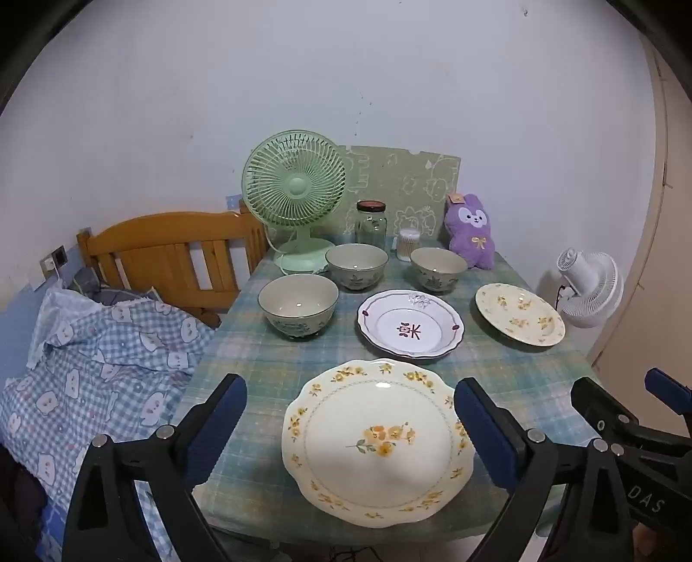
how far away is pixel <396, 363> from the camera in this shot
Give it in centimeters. 33.8 centimeters
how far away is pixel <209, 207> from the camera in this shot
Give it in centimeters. 70.8 centimeters
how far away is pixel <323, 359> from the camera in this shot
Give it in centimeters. 38.6 centimeters
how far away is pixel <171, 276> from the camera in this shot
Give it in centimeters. 81.5 centimeters
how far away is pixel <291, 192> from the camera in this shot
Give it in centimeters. 46.3 centimeters
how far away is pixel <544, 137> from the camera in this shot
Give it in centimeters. 54.2 centimeters
